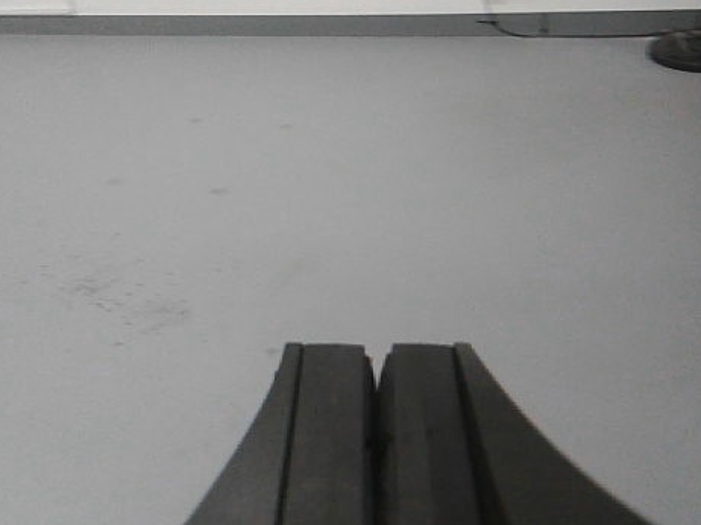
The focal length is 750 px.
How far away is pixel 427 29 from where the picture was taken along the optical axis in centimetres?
305.6

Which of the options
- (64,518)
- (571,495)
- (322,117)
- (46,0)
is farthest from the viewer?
(46,0)

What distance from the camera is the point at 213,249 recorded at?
72.74 inches

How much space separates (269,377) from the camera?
4.444ft

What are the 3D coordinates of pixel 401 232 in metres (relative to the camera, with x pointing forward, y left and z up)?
(1.808, -0.124, 0.071)

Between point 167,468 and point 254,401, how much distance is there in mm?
171

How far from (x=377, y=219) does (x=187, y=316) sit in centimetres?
52.8

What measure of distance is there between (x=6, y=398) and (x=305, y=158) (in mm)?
1060

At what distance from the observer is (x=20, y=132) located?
263.2 centimetres

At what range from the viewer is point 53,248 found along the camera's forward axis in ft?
6.372

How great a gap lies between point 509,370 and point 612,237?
20.57 inches

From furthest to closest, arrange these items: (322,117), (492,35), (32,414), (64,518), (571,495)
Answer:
(492,35) > (322,117) > (32,414) > (64,518) > (571,495)

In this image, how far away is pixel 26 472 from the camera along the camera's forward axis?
4.303 feet

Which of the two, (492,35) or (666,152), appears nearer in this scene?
(666,152)

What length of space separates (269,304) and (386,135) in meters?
0.859

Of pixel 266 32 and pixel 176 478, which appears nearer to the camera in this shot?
pixel 176 478

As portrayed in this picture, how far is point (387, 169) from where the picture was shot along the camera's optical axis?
2093 mm

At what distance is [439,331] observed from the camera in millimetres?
1482

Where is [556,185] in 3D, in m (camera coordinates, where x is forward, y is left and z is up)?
(1.916, -0.532, 0.198)

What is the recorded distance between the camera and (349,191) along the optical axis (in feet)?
6.593

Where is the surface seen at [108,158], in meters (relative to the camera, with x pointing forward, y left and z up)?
(2.377, 0.758, 0.328)

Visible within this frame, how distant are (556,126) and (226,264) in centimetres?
108.0

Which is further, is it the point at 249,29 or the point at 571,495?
the point at 249,29
